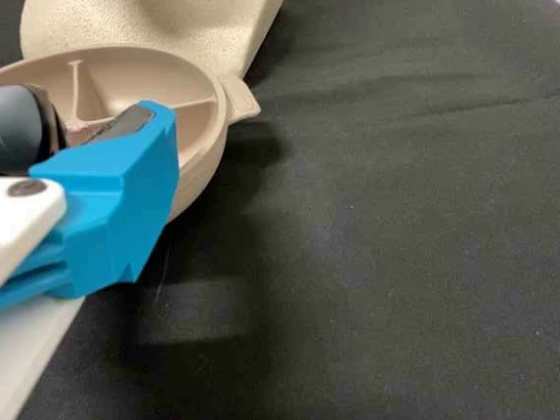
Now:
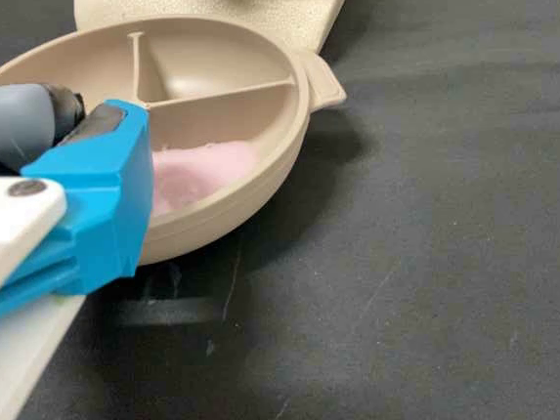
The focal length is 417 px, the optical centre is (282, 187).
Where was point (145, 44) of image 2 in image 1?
[84, 70]
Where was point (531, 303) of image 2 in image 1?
[407, 265]
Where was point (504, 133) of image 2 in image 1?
[397, 133]
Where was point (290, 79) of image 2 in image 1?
[213, 97]
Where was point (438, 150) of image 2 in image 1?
[343, 151]
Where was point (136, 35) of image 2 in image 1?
[75, 63]
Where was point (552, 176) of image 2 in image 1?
[432, 165]
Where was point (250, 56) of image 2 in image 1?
[179, 77]
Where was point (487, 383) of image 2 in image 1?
[368, 328]
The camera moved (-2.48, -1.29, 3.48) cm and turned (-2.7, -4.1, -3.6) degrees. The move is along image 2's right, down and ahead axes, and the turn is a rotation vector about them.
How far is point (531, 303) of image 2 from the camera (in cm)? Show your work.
In image 1: (407, 265)
Lens distortion: small
Without the rotation = (407, 265) rotated by (2.7, 4.1, 3.6) degrees = (434, 255)
Disparity in x = 434 - 531 = -97 px
Pixels from centre = 434 - 282 = 152 px
Depth = (focal length × move right - pixels from centre × move ahead) / disparity = (417 × (-2.48) - 152 × 3.48) / (-97) = (-1034.16 - 528.96) / (-97) = -1563.12 / (-97) = 16.1 cm
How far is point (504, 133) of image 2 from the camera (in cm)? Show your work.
In image 1: (397, 133)
Lens distortion: small
Without the rotation = (397, 133) rotated by (2.7, 4.1, 3.6) degrees = (435, 120)
Disparity in x = 435 - 504 = -69 px
Pixels from centre = 435 - 282 = 153 px
Depth = (focal length × move right - pixels from centre × move ahead) / disparity = (417 × (-2.48) - 153 × 3.48) / (-69) = (-1034.16 - 532.44) / (-69) = -1566.6 / (-69) = 22.7 cm
